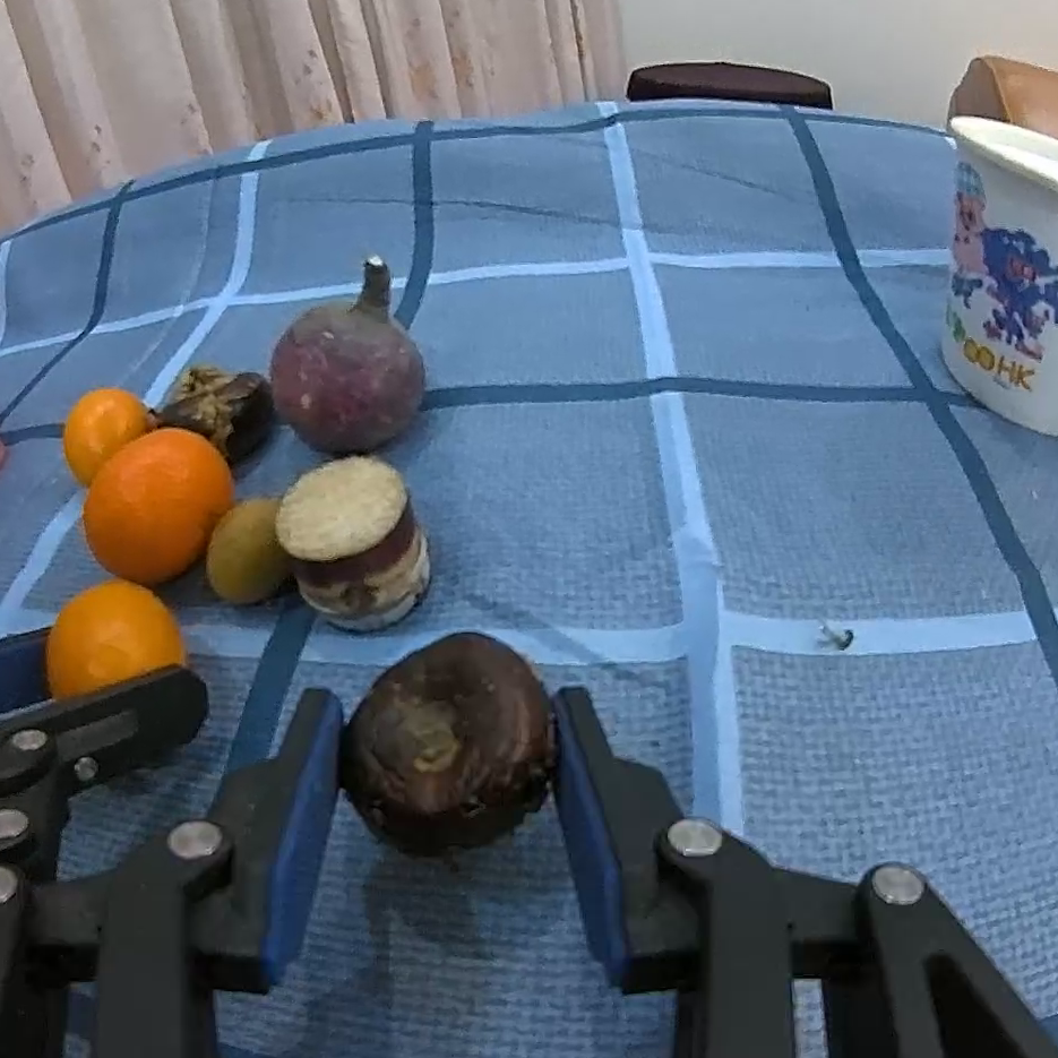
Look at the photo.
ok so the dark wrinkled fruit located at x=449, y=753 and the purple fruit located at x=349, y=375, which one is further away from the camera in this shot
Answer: the purple fruit
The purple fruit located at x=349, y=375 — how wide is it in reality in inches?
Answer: 2 inches
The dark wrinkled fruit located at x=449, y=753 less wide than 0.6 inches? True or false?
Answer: false
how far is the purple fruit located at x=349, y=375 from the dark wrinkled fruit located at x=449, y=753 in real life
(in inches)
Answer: 5 inches
